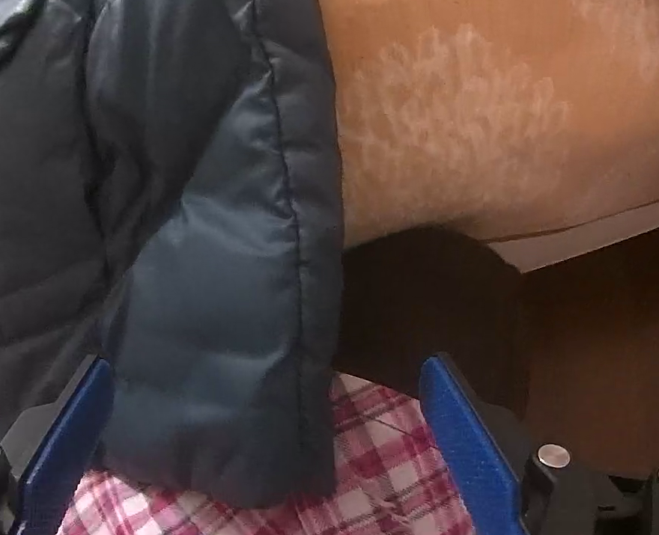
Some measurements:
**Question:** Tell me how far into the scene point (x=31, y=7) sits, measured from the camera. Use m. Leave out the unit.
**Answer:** 0.142

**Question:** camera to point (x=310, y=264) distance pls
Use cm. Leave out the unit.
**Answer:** 12.2

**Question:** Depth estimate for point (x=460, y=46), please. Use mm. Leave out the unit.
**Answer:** 148

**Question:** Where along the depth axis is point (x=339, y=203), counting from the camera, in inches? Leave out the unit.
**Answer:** 5.2

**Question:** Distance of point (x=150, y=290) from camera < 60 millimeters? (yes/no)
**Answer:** No.

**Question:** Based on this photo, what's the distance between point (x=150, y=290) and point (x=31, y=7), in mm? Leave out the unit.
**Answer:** 136

